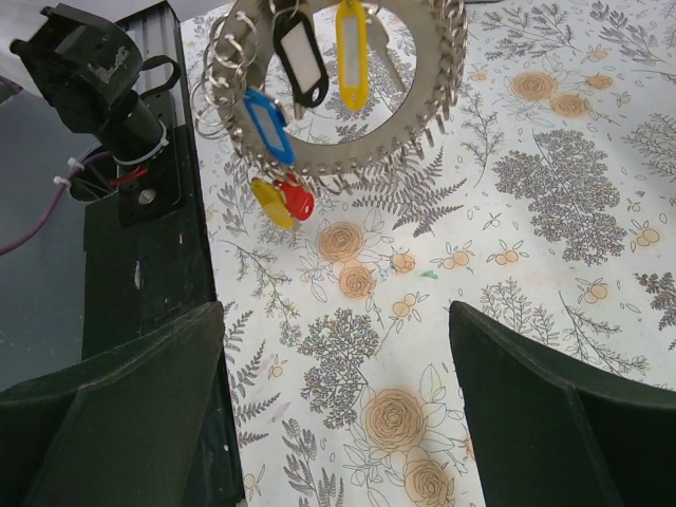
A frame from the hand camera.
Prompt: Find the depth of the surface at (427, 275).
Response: ~31.6 centimetres

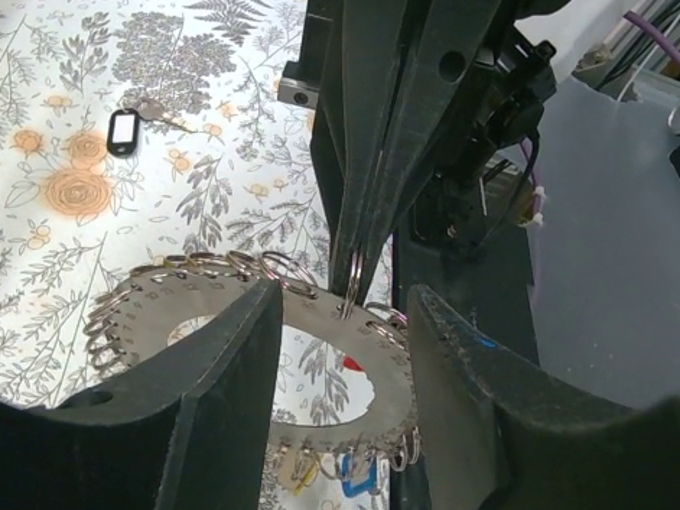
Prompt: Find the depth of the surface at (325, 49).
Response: ~20.4 centimetres

